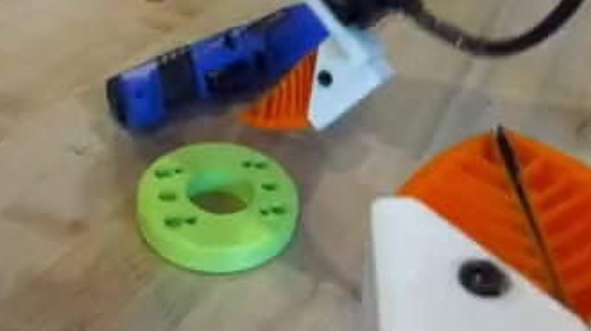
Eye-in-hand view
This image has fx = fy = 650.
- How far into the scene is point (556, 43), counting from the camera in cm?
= 63.6
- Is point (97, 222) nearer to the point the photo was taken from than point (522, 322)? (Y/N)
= N
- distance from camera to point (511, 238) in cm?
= 12.4
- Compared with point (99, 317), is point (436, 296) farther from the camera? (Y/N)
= N
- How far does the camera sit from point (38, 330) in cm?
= 31.6
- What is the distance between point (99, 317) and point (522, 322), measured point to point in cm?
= 26.1
